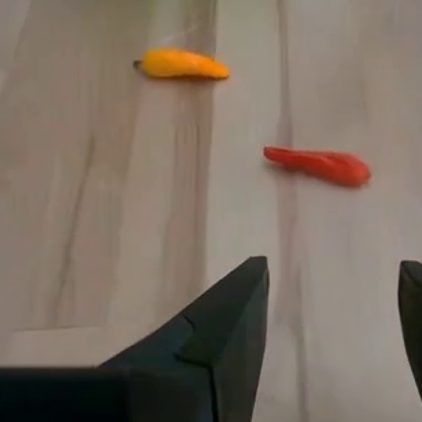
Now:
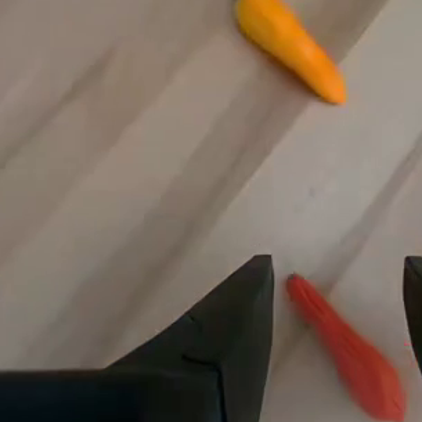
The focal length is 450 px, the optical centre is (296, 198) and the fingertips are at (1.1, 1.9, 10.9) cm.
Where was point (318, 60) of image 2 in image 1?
[202, 61]
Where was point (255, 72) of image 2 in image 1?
[176, 90]
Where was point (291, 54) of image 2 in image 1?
[187, 68]
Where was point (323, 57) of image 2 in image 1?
[203, 58]
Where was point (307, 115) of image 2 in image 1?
[217, 91]
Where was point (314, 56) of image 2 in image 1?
[198, 60]
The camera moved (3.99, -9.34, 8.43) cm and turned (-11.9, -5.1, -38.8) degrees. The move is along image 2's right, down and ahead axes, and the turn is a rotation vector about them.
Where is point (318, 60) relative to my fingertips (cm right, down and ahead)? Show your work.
Match in image 1: (202, 61)
Lens distortion: small
Without the rotation = (202, 61) rotated by (11.9, 5.1, 38.8) degrees = (382, -61)
Shift in y = -61 − 60 = -121 px
Pixels from centre = -61 − 198 = -259 px
Depth = (focal length × move down − pixels from centre × move ahead) / shift = (450 × (-9.34) − (-259) × 8.43) / (-121) = (-4203 − (-2183.37)) / (-121) = -2019.63 / (-121) = 16.7 cm
Right of the camera = (x − centre x) × depth / focal length = (318 − 296) × 16.7 / 450 = 0.8 cm
Down from the camera = (y − centre y) × depth / focal length = (60 − 198) × 16.7 / 450 = -5.1 cm
From the fingertips = (right, down, depth) − fingertips = (0.8, -5.1, 16.7) − (1.1, 1.9, 10.9) = (-0.3, -7.0, 5.8) cm
Between the fingers? no
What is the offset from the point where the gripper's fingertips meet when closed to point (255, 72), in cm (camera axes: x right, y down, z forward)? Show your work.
Match in image 1: (176, 90)
Lens distortion: small
Without the rotation = (176, 90) rotated by (11.9, 5.1, 38.8) degrees = (339, -51)
Shift in y = -51 − 72 = -123 px
Pixels from centre = -51 − 198 = -249 px
Depth = (focal length × move down − pixels from centre × move ahead) / shift = (450 × (-9.34) − (-249) × 8.43) / (-123) = (-4203 − (-2099.07)) / (-123) = -2103.93 / (-123) = 17.1 cm
Right of the camera = (x − centre x) × depth / focal length = (255 − 296) × 17.1 / 450 = -1.6 cm
Down from the camera = (y − centre y) × depth / focal length = (72 − 198) × 17.1 / 450 = -4.8 cm
From the fingertips = (right, down, depth) − fingertips = (-1.6, -4.8, 17.1) − (1.1, 1.9, 10.9) = (-2.7, -6.7, 6.2) cm
Between the fingers? no
